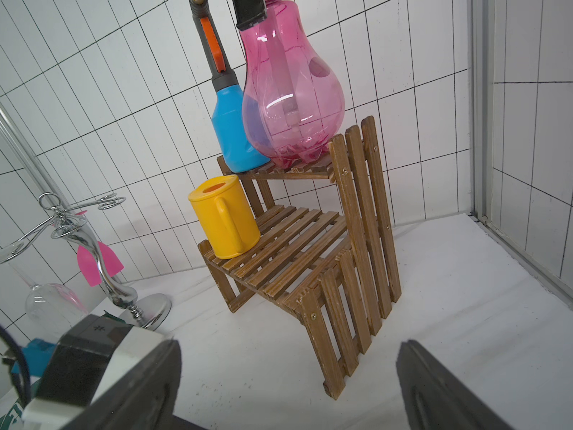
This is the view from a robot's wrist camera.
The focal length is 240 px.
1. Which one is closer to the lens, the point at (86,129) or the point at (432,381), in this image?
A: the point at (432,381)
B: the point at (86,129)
A
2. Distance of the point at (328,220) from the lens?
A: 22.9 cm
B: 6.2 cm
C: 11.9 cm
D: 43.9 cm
D
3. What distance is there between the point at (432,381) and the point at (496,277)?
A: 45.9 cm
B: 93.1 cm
A
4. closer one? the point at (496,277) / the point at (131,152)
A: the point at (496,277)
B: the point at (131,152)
A
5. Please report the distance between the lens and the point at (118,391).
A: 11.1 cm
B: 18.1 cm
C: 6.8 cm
C
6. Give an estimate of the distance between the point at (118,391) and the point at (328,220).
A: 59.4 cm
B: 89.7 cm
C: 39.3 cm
C
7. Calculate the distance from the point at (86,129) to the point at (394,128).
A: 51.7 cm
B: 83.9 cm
B
